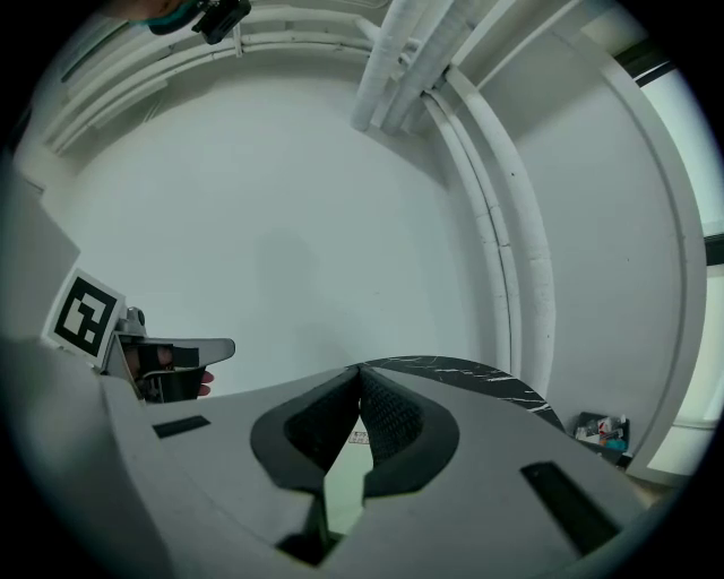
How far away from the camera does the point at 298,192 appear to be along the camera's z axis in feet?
2.238

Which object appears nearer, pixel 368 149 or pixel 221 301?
pixel 221 301

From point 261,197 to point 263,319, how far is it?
1.721ft

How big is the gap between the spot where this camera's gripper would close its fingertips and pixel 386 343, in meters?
0.688

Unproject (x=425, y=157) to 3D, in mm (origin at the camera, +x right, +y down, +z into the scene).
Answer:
(404, -819, 896)

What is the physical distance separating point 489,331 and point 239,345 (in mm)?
1244

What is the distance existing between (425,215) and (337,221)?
48.3 cm

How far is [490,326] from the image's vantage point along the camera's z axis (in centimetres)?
81.4

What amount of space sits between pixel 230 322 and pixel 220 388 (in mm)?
297

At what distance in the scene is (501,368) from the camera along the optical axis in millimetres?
592

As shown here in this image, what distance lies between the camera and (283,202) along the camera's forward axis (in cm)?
66.3

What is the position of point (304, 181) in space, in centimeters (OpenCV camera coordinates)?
(-26.3, -48.4, 69.2)

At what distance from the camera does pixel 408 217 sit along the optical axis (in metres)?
0.827

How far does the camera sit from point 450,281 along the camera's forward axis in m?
0.876

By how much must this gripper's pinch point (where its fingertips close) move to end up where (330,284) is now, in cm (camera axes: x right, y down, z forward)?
(-12.4, -6.3, 59.9)

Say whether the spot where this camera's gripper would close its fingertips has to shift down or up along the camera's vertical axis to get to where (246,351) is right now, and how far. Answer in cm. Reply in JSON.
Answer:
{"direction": "down", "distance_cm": 20.7}

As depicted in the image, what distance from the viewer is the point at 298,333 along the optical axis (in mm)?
656

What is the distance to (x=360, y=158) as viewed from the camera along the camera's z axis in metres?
0.774

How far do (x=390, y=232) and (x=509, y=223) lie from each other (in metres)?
0.506

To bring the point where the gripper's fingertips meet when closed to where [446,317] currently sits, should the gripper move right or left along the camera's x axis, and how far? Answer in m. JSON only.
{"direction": "right", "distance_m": 0.457}

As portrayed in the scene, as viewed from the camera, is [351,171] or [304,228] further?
[351,171]

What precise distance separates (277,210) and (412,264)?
0.664 metres

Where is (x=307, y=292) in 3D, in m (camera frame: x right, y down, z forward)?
(-0.224, 0.023, 0.678)

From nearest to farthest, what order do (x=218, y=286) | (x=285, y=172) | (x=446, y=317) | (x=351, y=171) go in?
(x=218, y=286) → (x=285, y=172) → (x=351, y=171) → (x=446, y=317)

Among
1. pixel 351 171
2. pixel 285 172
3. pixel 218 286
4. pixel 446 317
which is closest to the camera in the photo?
pixel 218 286

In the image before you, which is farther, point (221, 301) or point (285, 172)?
point (285, 172)

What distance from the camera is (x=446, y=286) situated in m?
0.864
